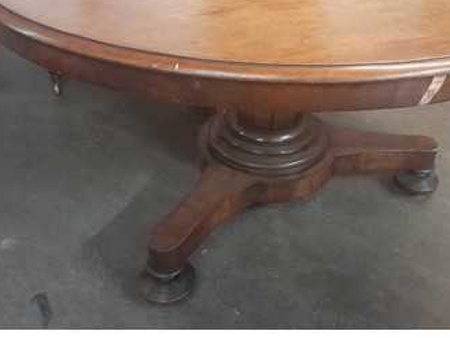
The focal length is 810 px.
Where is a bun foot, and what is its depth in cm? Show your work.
Position in the image: (166, 285)
Edge pixels: (140, 289), (194, 280)
Size in the image = sqrt((194 - 140)**2 + (289 - 280)**2) = 55 px
Physical size ~ 12.2 cm
Distance from the camera = focal length * physical size / size in the image = 810 * 12.2 / 55 = 179.7 cm
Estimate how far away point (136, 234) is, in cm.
200.1
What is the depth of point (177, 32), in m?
1.463
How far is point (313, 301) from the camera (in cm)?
186.6
